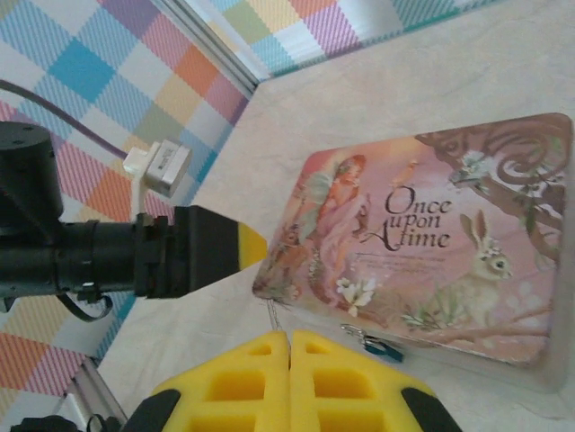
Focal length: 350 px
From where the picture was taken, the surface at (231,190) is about 26.5 in away.
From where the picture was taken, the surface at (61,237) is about 10.0 in away.
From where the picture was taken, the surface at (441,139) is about 11.8 in away.
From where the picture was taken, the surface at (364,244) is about 11.7 in away.
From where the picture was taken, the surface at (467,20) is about 19.1 in away.
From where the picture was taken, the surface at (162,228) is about 10.7 in away.
